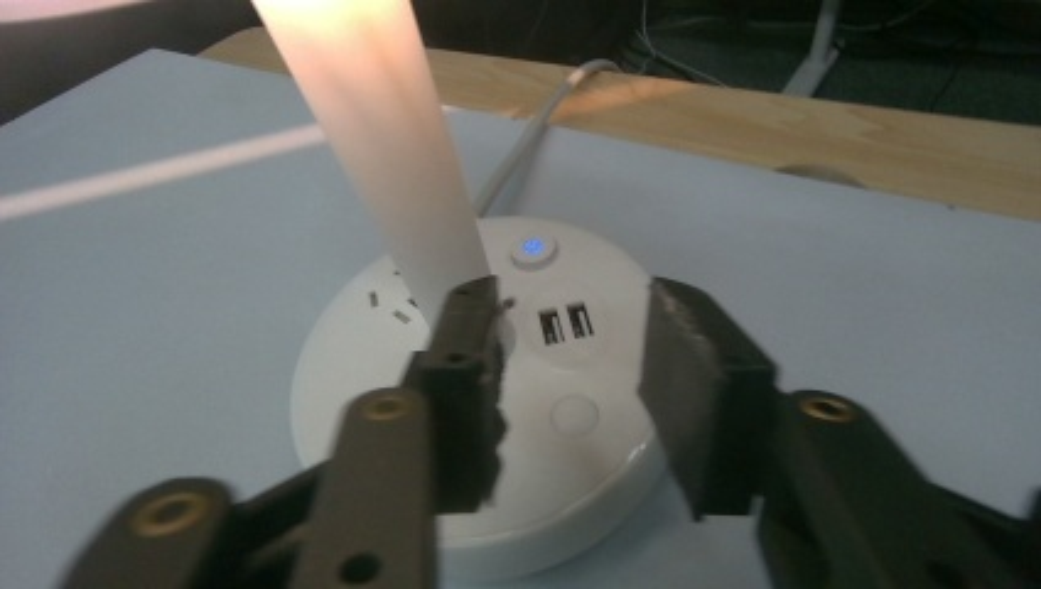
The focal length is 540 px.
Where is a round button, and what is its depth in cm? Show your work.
Pixel: (575, 413)
Opposite edges: (551, 415), (597, 415)
Span in the image = 597 - 551 = 46 px
True span ≈ 1.2 cm
Distance from the camera = focal length · true span / span in the image = 540 · 1.2 / 46 = 14.1 cm
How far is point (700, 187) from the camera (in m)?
0.234
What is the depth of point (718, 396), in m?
0.073
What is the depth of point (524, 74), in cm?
37.4
